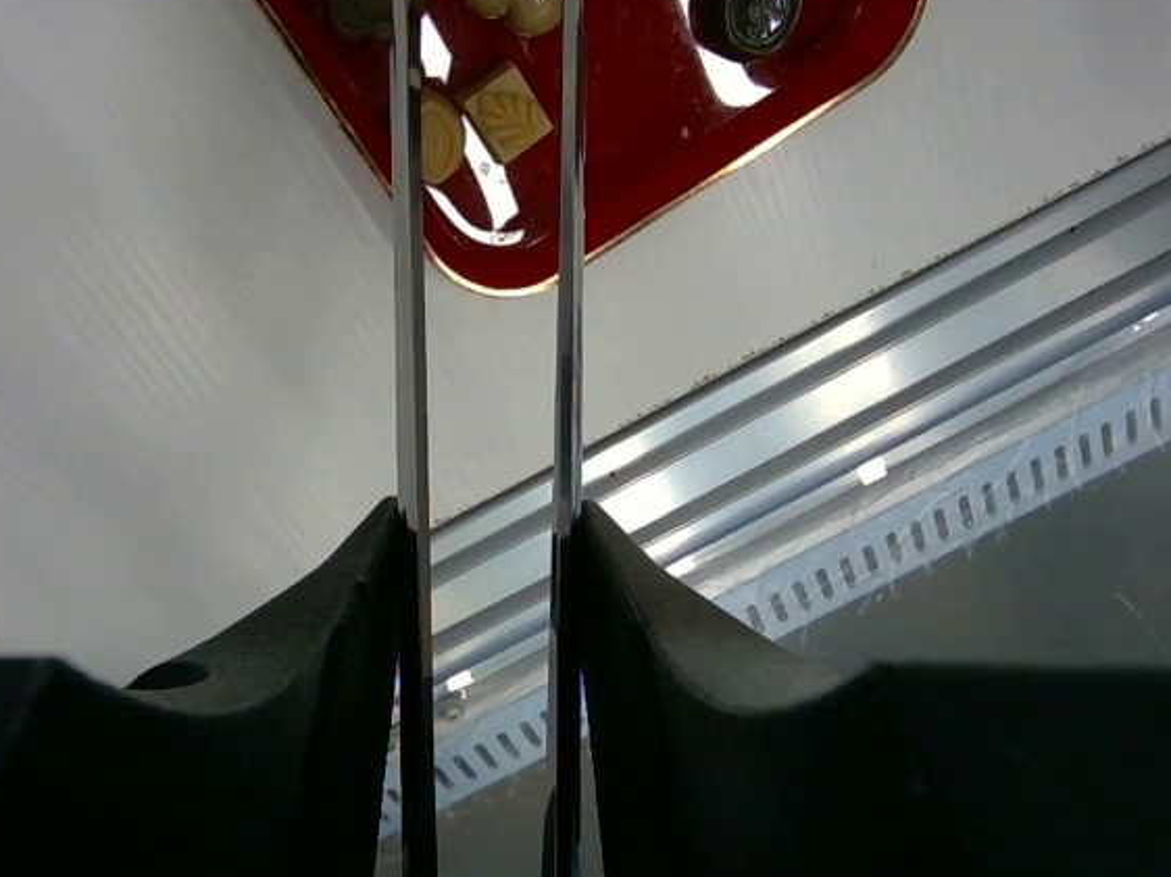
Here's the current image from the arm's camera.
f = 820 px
Prompt: open gripper how much for the tan square seen at (501, 105) in centimeters?
Response: 1.8 centimeters

Prompt: how far between the tan square seen at (501, 105) and the red tray seen at (678, 115)
(Unit: centimeters)
Response: 6.0 centimeters

